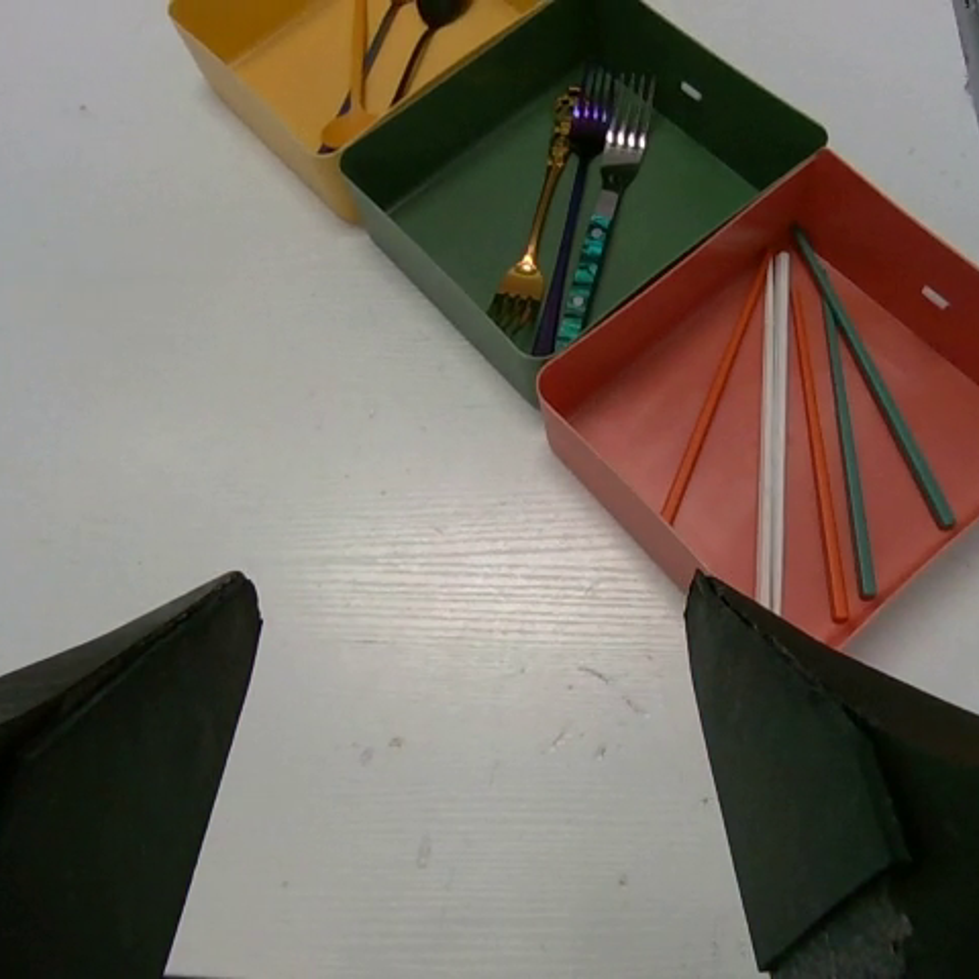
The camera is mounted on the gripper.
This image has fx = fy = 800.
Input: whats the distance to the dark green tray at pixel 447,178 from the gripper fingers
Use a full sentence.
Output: The dark green tray at pixel 447,178 sits 0.417m from the gripper's fingertips.
